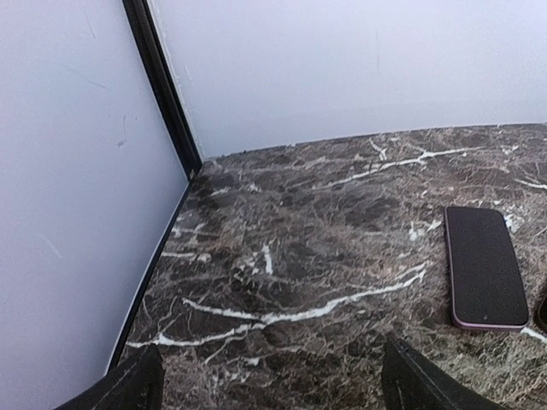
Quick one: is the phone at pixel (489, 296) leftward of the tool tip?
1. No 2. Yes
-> 1
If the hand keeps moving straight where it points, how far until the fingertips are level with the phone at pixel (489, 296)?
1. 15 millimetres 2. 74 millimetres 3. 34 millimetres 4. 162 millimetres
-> 2
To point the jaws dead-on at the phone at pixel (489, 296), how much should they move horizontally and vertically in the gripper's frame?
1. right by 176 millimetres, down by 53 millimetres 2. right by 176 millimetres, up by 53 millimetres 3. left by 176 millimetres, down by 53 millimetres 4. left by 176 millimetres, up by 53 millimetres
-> 1
